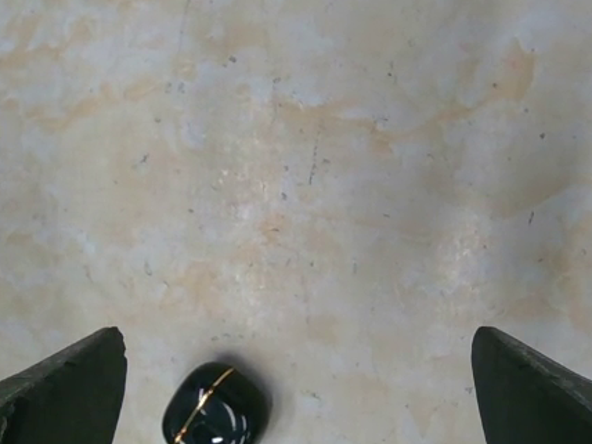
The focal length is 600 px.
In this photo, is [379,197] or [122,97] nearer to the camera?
[379,197]

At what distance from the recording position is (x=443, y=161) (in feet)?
0.73

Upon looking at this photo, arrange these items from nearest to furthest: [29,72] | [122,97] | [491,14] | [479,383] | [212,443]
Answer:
[479,383]
[491,14]
[212,443]
[122,97]
[29,72]

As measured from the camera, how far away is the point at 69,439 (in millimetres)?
112

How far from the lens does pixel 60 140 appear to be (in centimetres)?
30.3

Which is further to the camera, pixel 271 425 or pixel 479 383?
pixel 271 425

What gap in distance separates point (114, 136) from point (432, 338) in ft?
0.57

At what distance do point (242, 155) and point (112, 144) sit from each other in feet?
0.23

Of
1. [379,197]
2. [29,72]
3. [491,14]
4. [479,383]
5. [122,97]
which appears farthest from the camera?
[29,72]

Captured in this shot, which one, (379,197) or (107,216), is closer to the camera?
(379,197)

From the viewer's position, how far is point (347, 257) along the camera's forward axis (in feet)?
0.81

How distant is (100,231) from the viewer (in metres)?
0.30

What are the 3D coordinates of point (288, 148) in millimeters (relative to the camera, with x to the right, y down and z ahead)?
(-3, -30, 250)

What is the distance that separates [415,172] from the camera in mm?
229

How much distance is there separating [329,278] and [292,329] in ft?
0.10

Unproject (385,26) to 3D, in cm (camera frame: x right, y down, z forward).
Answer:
(3.3, -7.2, 22.6)

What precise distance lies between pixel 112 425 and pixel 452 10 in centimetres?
17.5

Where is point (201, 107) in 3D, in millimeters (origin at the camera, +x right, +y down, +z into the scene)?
(-41, -50, 265)

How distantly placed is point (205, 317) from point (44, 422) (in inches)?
7.13

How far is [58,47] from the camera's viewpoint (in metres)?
0.29

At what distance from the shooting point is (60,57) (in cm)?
29.4

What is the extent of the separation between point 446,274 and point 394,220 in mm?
29

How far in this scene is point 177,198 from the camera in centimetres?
27.8
